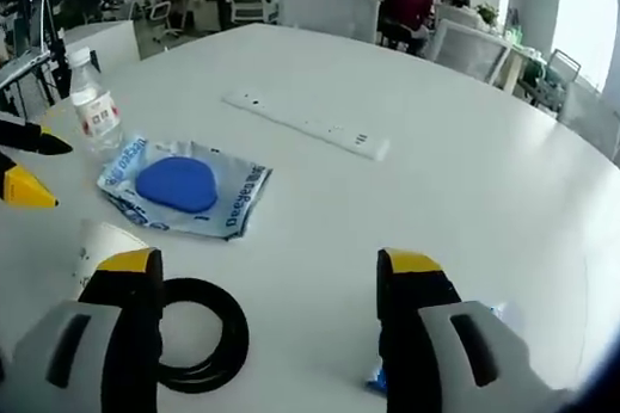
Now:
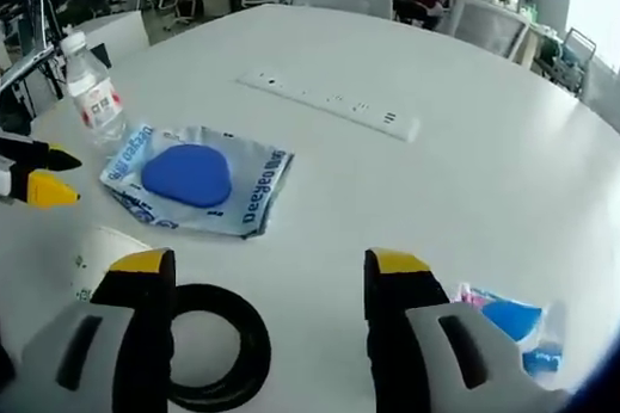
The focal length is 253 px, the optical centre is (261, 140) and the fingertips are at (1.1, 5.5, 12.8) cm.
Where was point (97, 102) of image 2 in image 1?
[98, 113]
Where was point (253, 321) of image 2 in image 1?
[235, 311]
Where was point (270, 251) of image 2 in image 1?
[250, 251]
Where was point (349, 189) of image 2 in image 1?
[321, 201]
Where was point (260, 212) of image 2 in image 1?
[241, 218]
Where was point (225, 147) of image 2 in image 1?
[211, 161]
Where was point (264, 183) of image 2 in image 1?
[245, 193]
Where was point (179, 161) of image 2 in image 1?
[170, 171]
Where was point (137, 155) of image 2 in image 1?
[132, 164]
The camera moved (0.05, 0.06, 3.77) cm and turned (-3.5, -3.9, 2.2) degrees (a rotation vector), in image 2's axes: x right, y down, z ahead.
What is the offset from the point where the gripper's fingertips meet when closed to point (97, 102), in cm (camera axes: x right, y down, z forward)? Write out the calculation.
Same point in image 1: (98, 113)
Lens distortion: large, but it has little effect on this depth
With the camera's turn undone = (98, 113) rotated by (3.5, 3.9, -2.2) degrees = (119, 104)
Shift in x = 119 - 97 = 22 px
Pixels from centre = 119 - 261 = -142 px
Depth = (focal length * move right - pixels from centre * move ahead) / shift = (253 * 0.05 - (-142) * 3.77) / 22 = (12.65 - (-535.34)) / 22 = 547.99 / 22 = 24.9 cm
Right of the camera ~ -19.2 cm
Down from the camera ~ -4.5 cm
From the fingertips = (right, down, depth) - fingertips = (-19.2, -4.5, 24.9) - (1.1, 5.5, 12.8) = (-20.3, -10.0, 12.1) cm
Between the fingers? no
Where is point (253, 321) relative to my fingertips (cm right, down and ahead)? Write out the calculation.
Same point in image 1: (235, 311)
Lens distortion: too large to triangulate
Estimated depth ~ 15.2 cm
Right of the camera ~ -0.5 cm
Down from the camera ~ 13.4 cm
From the fingertips = (right, down, depth) - fingertips = (-0.5, 13.4, 15.2) - (1.1, 5.5, 12.8) = (-1.6, 7.9, 2.4) cm
Between the fingers? no
